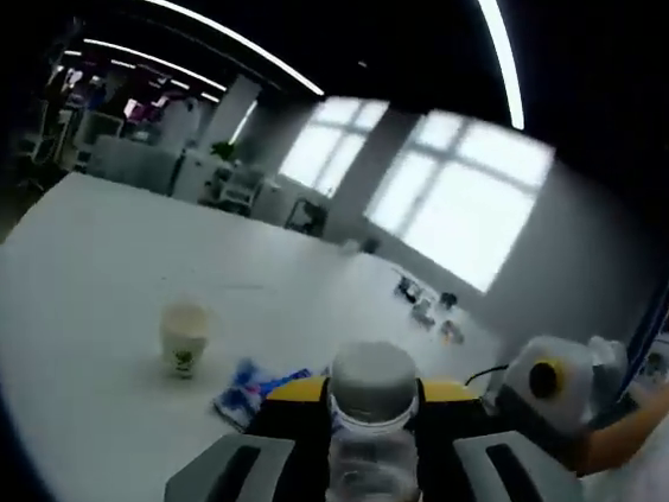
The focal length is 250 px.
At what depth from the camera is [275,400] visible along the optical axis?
0.088 meters

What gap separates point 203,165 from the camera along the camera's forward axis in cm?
274.4

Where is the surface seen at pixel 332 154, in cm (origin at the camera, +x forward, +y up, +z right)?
(382.3, 153.1, -5.4)

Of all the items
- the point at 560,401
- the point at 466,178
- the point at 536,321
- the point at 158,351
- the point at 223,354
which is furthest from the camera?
the point at 466,178

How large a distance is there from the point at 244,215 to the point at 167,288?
10.130 feet

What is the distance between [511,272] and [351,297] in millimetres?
1860

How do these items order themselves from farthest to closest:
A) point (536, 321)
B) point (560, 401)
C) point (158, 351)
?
point (536, 321)
point (158, 351)
point (560, 401)

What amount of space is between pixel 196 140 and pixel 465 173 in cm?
493.5

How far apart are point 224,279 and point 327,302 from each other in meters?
0.315

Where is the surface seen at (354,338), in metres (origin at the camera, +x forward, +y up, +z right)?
(0.596, -0.216, 0.046)

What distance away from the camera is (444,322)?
1.124 m

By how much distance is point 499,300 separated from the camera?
75.61 inches

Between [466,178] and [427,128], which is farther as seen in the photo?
[427,128]

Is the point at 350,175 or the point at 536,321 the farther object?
the point at 350,175

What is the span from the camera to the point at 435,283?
239.7 cm

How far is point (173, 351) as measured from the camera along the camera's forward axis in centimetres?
24.1

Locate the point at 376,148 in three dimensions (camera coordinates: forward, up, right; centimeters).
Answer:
(324.6, 141.4, 54.8)

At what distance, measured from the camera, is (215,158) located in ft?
10.190

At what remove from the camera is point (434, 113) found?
2725mm

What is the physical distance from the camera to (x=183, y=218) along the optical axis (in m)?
0.752

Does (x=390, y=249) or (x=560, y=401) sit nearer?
(x=560, y=401)

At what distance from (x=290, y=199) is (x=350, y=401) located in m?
3.755

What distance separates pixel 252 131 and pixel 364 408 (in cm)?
636.5
